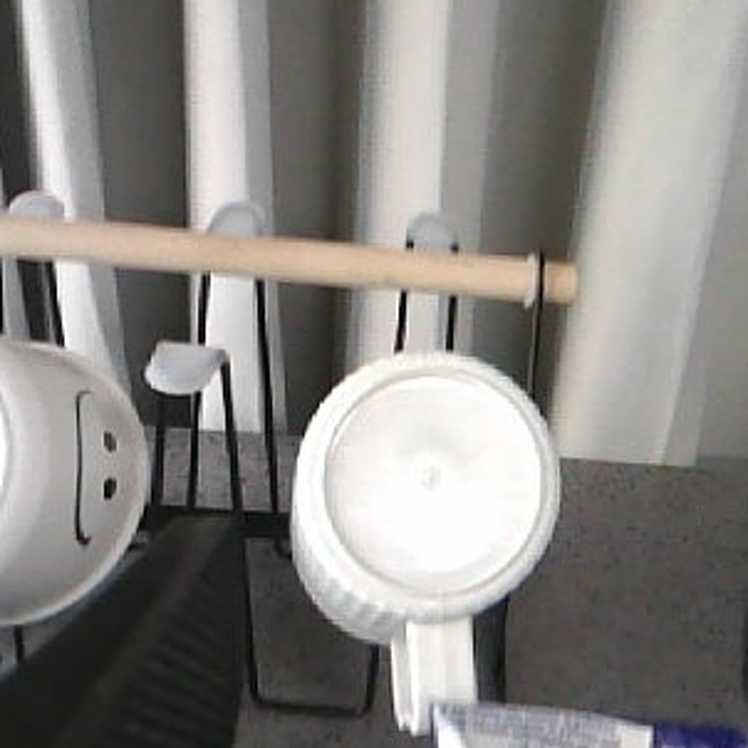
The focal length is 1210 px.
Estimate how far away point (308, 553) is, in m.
0.327
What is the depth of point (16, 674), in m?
0.082
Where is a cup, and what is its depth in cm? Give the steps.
Location: (424, 499)
Opposite edges: (357, 636), (484, 364)
Size in the image = √((484 − 357)² + (636 − 364)²) = 300 px
True size ≈ 8.4 cm
Distance = focal length × true size / size in the image = 1210 × 8.4 / 300 = 33.9 cm
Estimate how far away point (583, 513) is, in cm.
57.2
